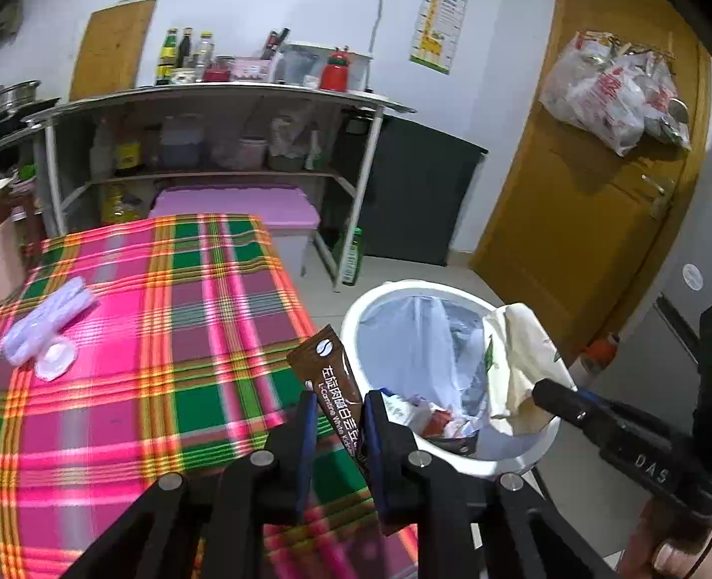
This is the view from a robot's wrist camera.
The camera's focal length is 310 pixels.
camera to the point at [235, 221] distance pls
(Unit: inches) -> The camera sees the point at [235, 221] at a depth of 15.8 inches.
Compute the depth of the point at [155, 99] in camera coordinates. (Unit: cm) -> The camera sees the point at [155, 99] at a depth of 76.5 centimeters.
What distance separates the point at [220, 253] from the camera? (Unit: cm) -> Relative to the camera, the point at [220, 253] sits at a depth of 33.3 centimeters.
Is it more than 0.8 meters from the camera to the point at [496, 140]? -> Yes.
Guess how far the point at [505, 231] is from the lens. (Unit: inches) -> The range from the camera to the point at [505, 231] is 56.3 inches.
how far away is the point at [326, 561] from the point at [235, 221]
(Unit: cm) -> The point at [235, 221] and the point at [326, 561] are 40.8 centimeters apart.
